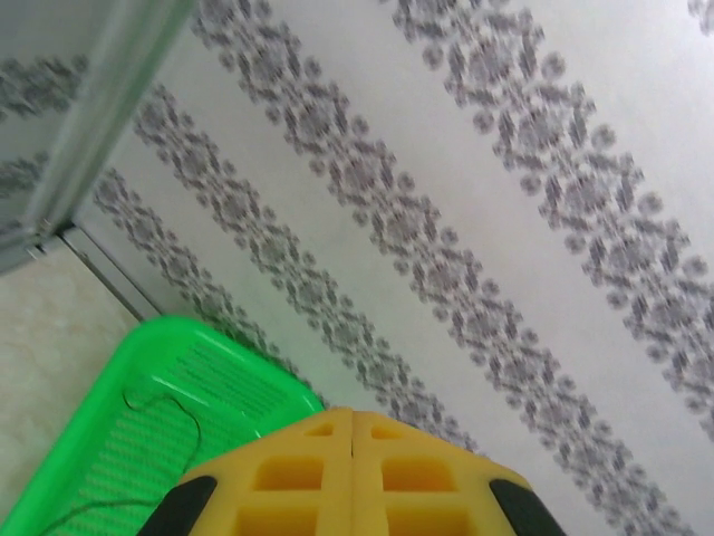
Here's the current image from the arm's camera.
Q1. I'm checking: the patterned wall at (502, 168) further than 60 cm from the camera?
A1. no

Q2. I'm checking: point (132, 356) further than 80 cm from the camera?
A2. no

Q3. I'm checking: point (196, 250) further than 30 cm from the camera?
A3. yes

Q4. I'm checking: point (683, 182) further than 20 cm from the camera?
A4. yes

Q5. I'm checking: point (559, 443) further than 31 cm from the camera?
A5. yes

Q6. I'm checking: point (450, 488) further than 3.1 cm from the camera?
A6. yes

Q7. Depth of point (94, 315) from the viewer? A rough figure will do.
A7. 51 cm or so.

